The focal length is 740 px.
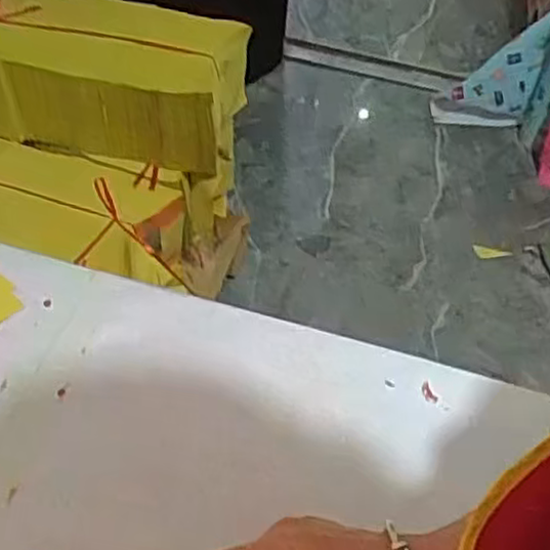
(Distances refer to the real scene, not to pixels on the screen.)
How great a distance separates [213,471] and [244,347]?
0.288ft

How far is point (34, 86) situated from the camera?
1.20 metres

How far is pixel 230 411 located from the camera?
46.2cm

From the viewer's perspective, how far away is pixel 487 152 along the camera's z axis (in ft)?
7.18

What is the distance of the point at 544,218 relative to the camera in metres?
1.99

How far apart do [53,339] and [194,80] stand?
2.901ft

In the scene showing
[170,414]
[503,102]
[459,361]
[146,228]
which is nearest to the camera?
[170,414]

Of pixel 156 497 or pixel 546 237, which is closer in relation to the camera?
pixel 156 497

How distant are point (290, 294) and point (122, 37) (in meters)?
0.72

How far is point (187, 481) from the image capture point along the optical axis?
434 millimetres

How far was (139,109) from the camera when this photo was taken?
1198 millimetres

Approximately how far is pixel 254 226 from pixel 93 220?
0.63 metres

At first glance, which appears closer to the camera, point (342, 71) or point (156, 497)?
point (156, 497)

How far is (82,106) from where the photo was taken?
1210 mm

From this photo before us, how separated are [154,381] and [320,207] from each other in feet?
4.79

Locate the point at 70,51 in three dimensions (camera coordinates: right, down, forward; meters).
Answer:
(-0.328, -0.357, 1.191)

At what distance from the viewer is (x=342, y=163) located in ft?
6.82

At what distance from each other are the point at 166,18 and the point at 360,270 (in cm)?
80.0

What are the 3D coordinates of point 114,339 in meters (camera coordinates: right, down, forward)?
(-0.105, 0.042, 0.482)

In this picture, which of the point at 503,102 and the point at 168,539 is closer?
the point at 168,539

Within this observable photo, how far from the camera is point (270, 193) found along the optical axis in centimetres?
190.3

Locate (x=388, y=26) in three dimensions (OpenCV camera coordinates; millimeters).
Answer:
(381, -835, 2539)

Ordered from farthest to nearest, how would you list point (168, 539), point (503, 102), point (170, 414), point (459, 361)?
point (503, 102) > point (459, 361) > point (170, 414) > point (168, 539)
